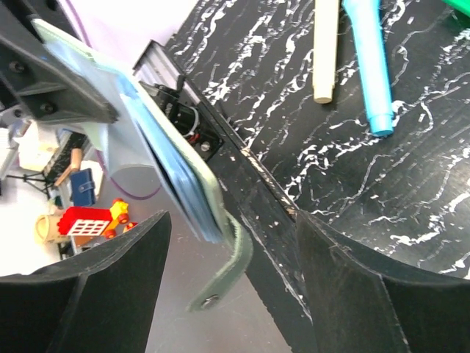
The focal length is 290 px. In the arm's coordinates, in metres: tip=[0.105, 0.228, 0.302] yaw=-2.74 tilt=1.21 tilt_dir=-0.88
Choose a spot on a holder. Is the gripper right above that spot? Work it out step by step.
Holder: pixel (193, 184)
Going straight down, the gripper lands at: (232, 217)
Offset right in the image ~ 0.005 m (as if seen from straight overhead; perspective puts the point's pixel left of the landing spot)
Offset up in the image ~ 0.011 m
Image right, in the arm's axes = (cos(yaw), sin(yaw)) = (cos(-2.74), sin(-2.74)) = (-0.920, -0.391)
Image up, in the arm's axes = (-sin(yaw), cos(yaw)) = (0.391, -0.920)
Move = offset right * image right + offset up * image up = 0.005 * (-0.920, -0.391) + 0.011 * (0.391, -0.920) = (0.000, -0.012) m
Target = tip + move = (0.105, 0.228) + (0.000, -0.012) = (0.105, 0.216) m
Length of the move = sqrt(0.000**2 + (-0.012)**2) = 0.012 m
Lined up (within 0.02 m)? 0.012 < 0.02, so yes
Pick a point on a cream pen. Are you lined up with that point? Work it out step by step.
Cream pen: pixel (326, 47)
Going straight down, the gripper lands at: (232, 217)
Offset right in the image ~ -0.019 m (as if seen from straight overhead; perspective puts the point's pixel right of the landing spot)
Offset up in the image ~ 0.278 m
Image right, in the arm's axes = (cos(yaw), sin(yaw)) = (cos(-2.74), sin(-2.74)) = (-0.920, -0.391)
Image up, in the arm's axes = (-sin(yaw), cos(yaw)) = (0.391, -0.920)
Move = offset right * image right + offset up * image up = -0.019 * (-0.920, -0.391) + 0.278 * (0.391, -0.920) = (0.126, -0.248) m
Target = tip + move = (0.105, 0.228) + (0.126, -0.248) = (0.231, -0.020) m
Length of the move = sqrt(0.126**2 + (-0.248)**2) = 0.278 m
Lined up (within 0.02 m)? 0.278 >= 0.02, so no
